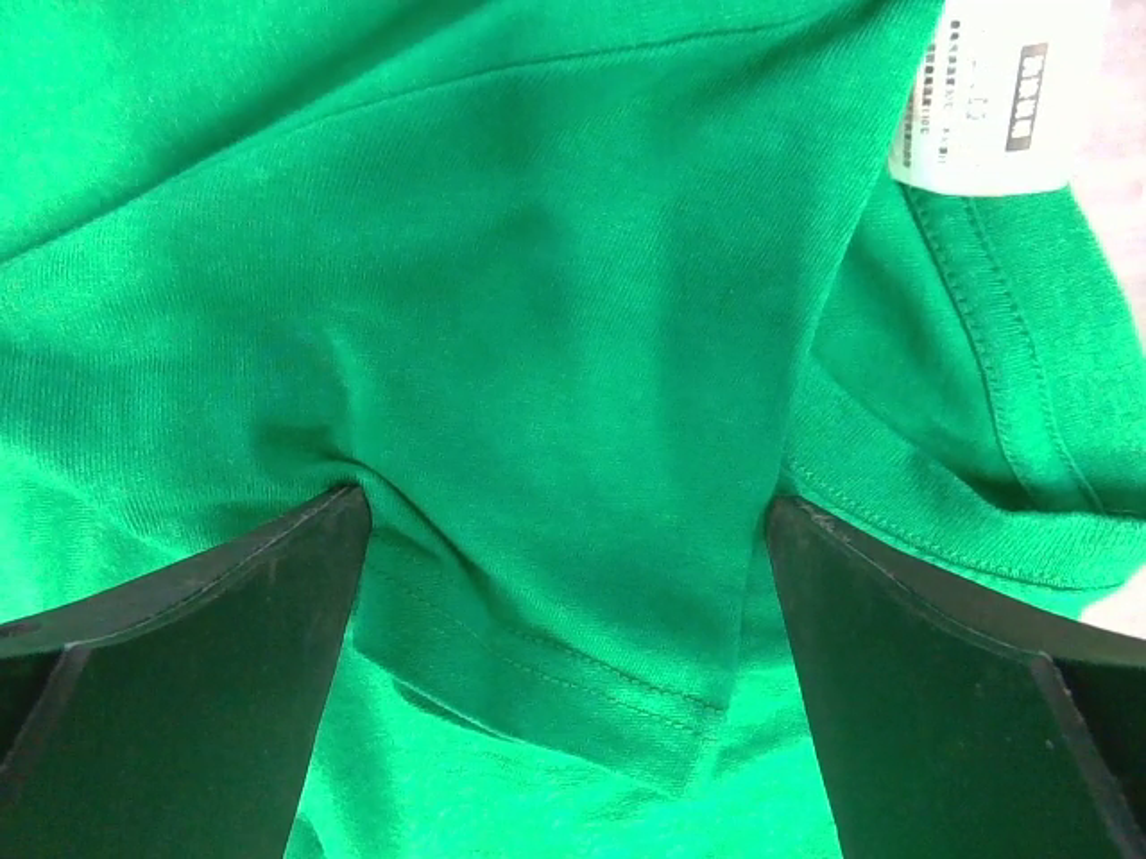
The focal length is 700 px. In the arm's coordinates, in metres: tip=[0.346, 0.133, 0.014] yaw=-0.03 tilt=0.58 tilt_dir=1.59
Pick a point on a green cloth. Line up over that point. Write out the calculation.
Green cloth: pixel (575, 276)
Going straight down, the gripper lands at: (562, 513)
Error right in the image ≈ 0.003 m
Error up in the image ≈ 0.049 m
Image right, in the arm's axes = (cos(yaw), sin(yaw)) = (cos(-0.03), sin(-0.03)) = (1.000, -0.030)
Image up, in the arm's axes = (-sin(yaw), cos(yaw)) = (0.030, 1.000)
Move = error right * image right + error up * image up = 0.003 * (1.000, -0.030) + 0.049 * (0.030, 1.000) = (0.004, 0.049) m
Goal = tip + move = (0.346, 0.133) + (0.004, 0.049) = (0.350, 0.182) m
Length of the move = sqrt(0.004^2 + 0.049^2) = 0.049 m
Lined up before the move (within 0.02 m)? 0.049 >= 0.02, so no
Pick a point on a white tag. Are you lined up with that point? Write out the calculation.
White tag: pixel (992, 126)
Going straight down, the gripper lands at: (562, 513)
Error right in the image ≈ 0.072 m
Error up in the image ≈ 0.075 m
Image right, in the arm's axes = (cos(yaw), sin(yaw)) = (cos(-0.03), sin(-0.03)) = (1.000, -0.030)
Image up, in the arm's axes = (-sin(yaw), cos(yaw)) = (0.030, 1.000)
Move = error right * image right + error up * image up = 0.072 * (1.000, -0.030) + 0.075 * (0.030, 1.000) = (0.074, 0.073) m
Goal = tip + move = (0.346, 0.133) + (0.074, 0.073) = (0.420, 0.206) m
Length of the move = sqrt(0.074^2 + 0.073^2) = 0.104 m
Lined up (within 0.02 m)? 0.104 >= 0.02, so no
